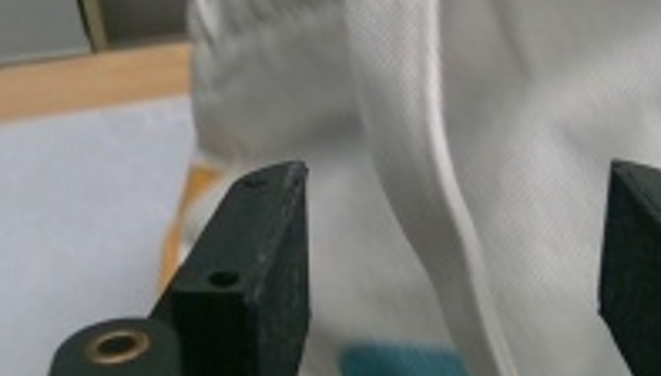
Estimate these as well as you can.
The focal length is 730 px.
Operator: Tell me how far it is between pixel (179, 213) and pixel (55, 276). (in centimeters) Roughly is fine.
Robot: Around 6 cm.
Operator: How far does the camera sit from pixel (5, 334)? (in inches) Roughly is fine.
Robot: Around 12 in.
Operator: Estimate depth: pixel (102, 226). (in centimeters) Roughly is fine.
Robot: Around 36 cm.
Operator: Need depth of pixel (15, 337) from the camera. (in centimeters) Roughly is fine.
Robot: Around 31 cm.
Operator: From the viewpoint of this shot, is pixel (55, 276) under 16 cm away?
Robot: No.
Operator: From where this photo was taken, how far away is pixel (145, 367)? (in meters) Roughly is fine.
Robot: Around 0.07 m.
